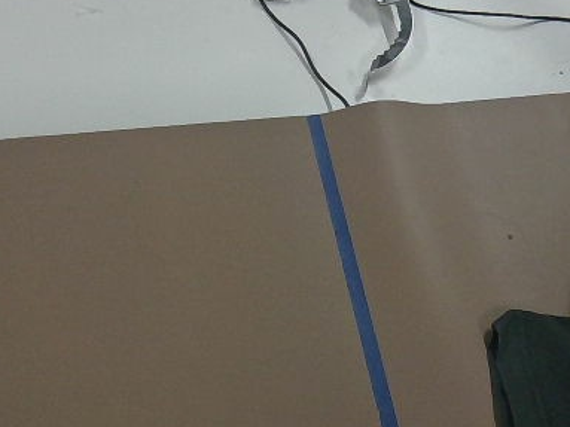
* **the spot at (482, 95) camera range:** 666 millimeters
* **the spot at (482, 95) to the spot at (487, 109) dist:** 149 millimeters
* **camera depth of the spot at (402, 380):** 428 millimeters
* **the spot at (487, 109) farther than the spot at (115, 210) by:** 73 millimeters
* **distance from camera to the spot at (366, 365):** 429 millimeters
